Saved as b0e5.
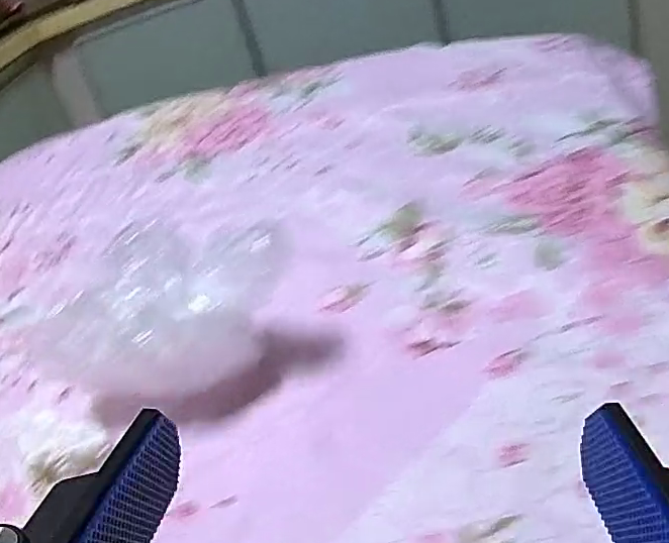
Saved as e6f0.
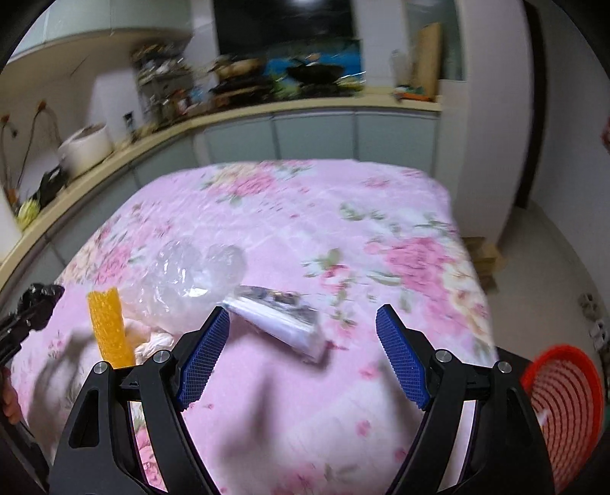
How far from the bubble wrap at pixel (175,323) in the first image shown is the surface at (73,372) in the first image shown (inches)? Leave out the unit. 2.3
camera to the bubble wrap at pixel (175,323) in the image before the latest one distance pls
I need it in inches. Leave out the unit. 9.8
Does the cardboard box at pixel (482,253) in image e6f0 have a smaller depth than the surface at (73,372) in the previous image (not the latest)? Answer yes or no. No.
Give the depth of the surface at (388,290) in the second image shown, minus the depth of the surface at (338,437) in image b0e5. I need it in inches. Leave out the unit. -1.8
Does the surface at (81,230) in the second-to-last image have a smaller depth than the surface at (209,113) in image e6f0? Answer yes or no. Yes.
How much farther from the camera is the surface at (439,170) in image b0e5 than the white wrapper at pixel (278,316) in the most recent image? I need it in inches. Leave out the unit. 8.7
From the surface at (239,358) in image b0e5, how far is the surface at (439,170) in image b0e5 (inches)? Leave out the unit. 6.9
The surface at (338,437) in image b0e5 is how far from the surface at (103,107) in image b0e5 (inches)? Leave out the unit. 47.0
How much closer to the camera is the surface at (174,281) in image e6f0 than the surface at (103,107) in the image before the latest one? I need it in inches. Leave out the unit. 42.7
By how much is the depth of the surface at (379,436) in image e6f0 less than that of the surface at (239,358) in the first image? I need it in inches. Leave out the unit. 6.0
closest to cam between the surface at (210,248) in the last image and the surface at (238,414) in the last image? surface at (238,414) in the last image
